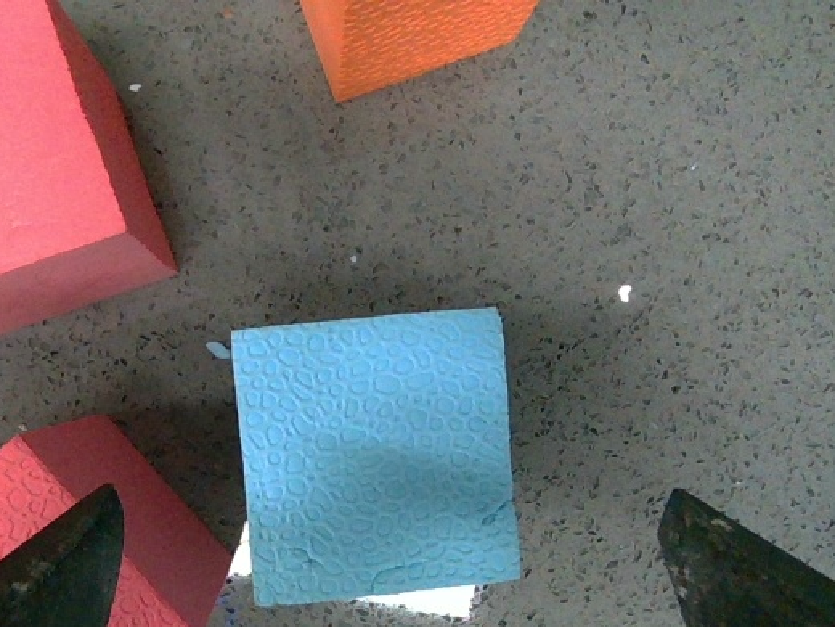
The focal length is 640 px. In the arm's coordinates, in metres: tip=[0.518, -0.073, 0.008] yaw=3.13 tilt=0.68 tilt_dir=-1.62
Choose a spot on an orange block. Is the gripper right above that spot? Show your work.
Orange block: pixel (376, 44)
Spot straight below the gripper: (368, 507)
Gap right in the picture ≈ 0.003 m
Gap up in the picture ≈ 0.118 m
Picture right, in the arm's axes = (cos(yaw), sin(yaw)) = (cos(3.13), sin(3.13)) = (-1.000, 0.012)
Picture up, in the arm's axes = (-sin(yaw), cos(yaw)) = (-0.012, -1.000)
Move = gap right × picture right + gap up × picture up = 0.003 × (-1.000, 0.012) + 0.118 × (-0.012, -1.000) = (-0.004, -0.118) m
Goal = tip + move = (0.518, -0.073) + (-0.004, -0.118) = (0.514, -0.191) m
Distance to move = √((-0.004)² + (-0.118)²) = 0.118 m
Lined up (within 0.02 m)? 0.118 ≥ 0.02, so no
